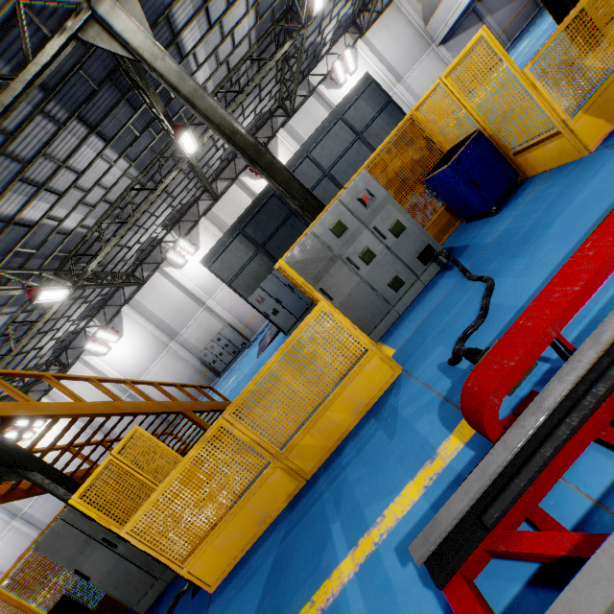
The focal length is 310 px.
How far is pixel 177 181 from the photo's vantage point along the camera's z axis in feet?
54.7

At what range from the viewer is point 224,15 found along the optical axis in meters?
10.5

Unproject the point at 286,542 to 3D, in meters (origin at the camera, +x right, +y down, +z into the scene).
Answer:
(-0.25, 2.81, 3.66)

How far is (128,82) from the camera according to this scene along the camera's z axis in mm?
9312

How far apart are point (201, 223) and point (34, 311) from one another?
10376 mm

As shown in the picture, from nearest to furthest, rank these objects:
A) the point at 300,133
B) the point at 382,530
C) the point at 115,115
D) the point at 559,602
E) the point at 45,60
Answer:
the point at 559,602, the point at 382,530, the point at 45,60, the point at 115,115, the point at 300,133

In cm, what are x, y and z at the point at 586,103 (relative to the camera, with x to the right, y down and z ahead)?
(383, -279, 421)

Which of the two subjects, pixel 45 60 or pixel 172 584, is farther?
pixel 45 60

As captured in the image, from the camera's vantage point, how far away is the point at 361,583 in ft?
8.35

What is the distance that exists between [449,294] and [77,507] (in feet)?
19.1

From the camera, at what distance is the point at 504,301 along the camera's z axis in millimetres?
3562

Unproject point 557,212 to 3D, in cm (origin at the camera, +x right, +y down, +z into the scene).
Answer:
(321, -121, 393)

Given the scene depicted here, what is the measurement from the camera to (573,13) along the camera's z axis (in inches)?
160

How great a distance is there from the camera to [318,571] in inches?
118

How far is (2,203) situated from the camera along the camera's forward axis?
877 cm

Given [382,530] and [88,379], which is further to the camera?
[88,379]

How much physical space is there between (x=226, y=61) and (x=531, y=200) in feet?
43.9

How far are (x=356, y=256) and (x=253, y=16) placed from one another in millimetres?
12773

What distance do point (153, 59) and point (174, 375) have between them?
19.5 meters

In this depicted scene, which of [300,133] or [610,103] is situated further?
[300,133]

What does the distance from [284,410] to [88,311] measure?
20.6m

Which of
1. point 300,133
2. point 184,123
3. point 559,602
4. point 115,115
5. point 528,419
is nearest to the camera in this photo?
point 559,602

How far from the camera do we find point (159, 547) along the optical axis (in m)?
4.05
